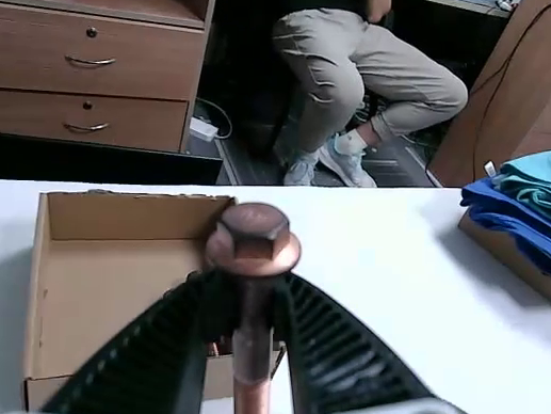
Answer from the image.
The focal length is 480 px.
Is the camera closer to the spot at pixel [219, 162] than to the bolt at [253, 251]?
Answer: no
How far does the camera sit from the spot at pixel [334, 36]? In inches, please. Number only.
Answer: 59.1
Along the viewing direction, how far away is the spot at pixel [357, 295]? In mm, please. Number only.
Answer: 441
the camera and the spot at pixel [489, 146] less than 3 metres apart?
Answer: yes
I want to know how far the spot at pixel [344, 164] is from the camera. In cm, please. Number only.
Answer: 189.6
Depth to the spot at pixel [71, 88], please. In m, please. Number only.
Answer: 1.130
